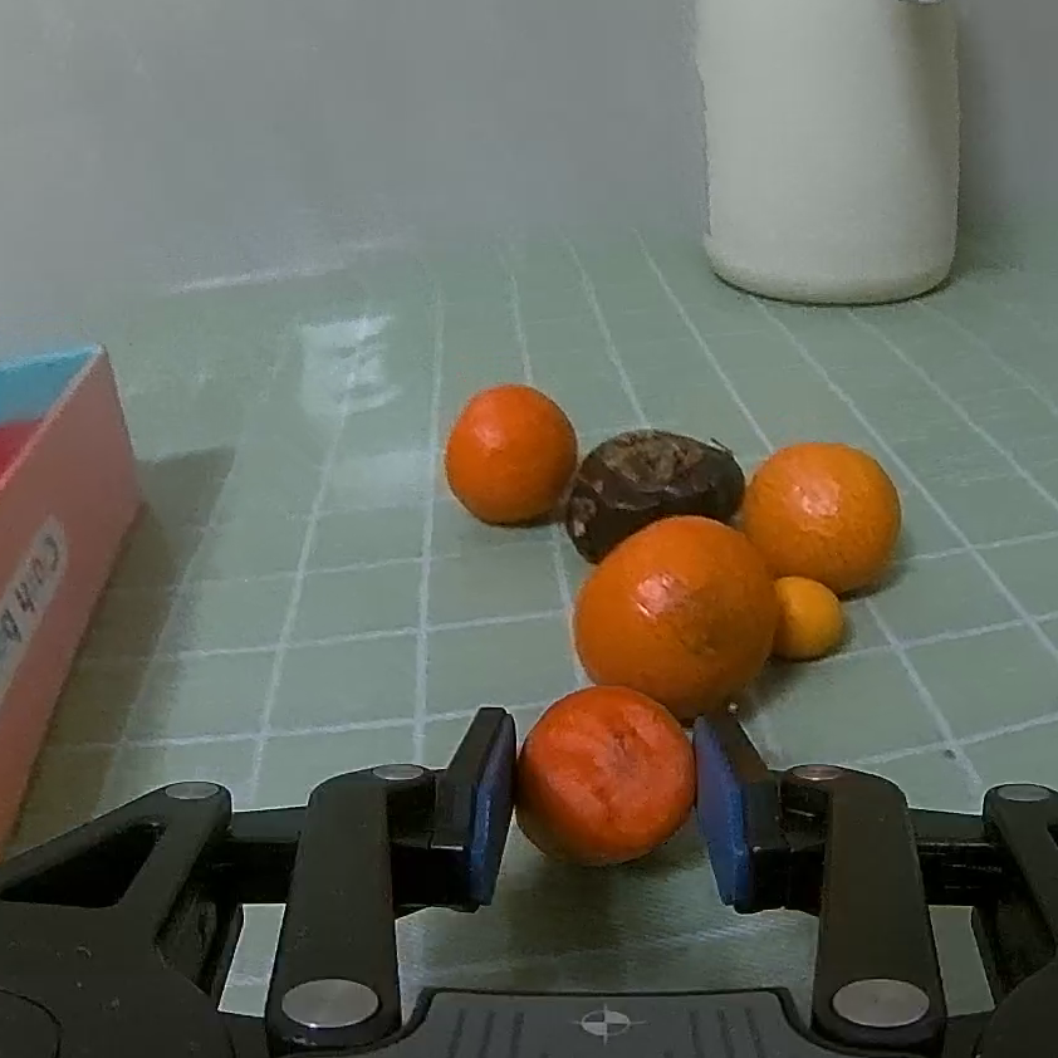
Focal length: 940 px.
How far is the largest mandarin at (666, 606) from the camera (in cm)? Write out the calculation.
Physical size: about 3.9 cm
Endpoints: (591, 575), (773, 651)
Size in the image = sqrt((773 - 591)^2 + (651 - 575)^2) = 197 px
Depth = focal length * physical size / size in the image = 940 * 3.9 / 197 = 18.6 cm
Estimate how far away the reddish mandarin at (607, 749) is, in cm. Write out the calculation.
Physical size: about 2.8 cm
Endpoints: (604, 865), (610, 684)
Size in the image = sqrt((610 - 604)^2 + (865 - 684)^2) = 181 px
Depth = focal length * physical size / size in the image = 940 * 2.8 / 181 = 14.5 cm
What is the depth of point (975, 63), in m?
0.49
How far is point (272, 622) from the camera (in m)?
0.24
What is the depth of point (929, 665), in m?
0.21
